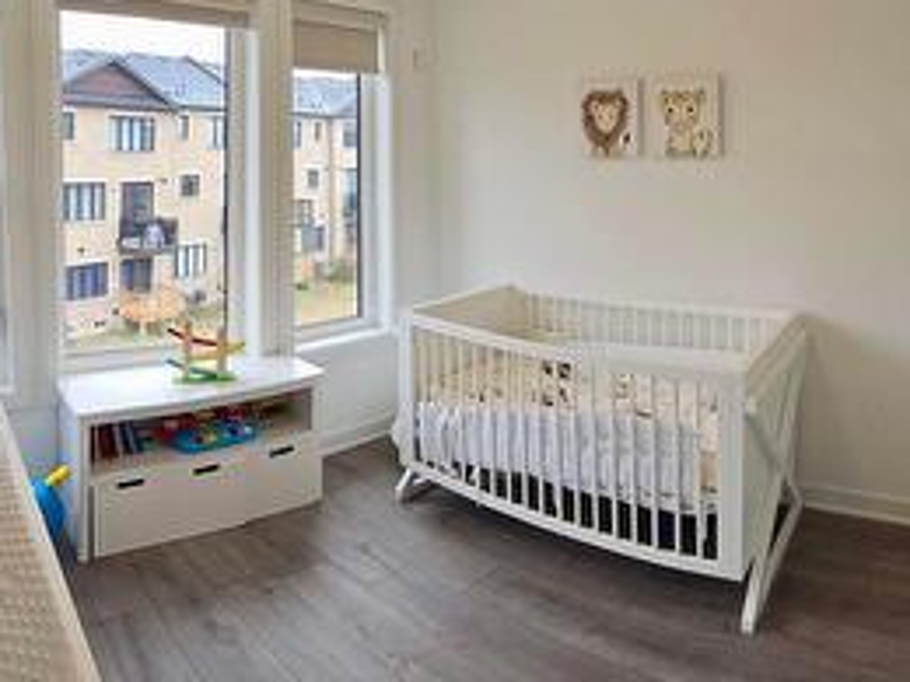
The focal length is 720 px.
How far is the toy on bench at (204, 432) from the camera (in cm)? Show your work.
Opposite edges: (162, 438), (259, 423)
True size ≈ 37.7 cm
Size in the image = √((259 − 162)² + (438 − 423)²) = 98 px
Depth = focal length × true size ÷ size in the image = 720 × 37.7 ÷ 98 = 277.0 cm
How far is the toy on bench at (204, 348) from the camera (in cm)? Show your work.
Opposite edges: (176, 349), (240, 349)
True size ≈ 25.6 cm
Size in the image = 240 − 176 = 64 px
Depth = focal length × true size ÷ size in the image = 720 × 25.6 ÷ 64 = 288.0 cm
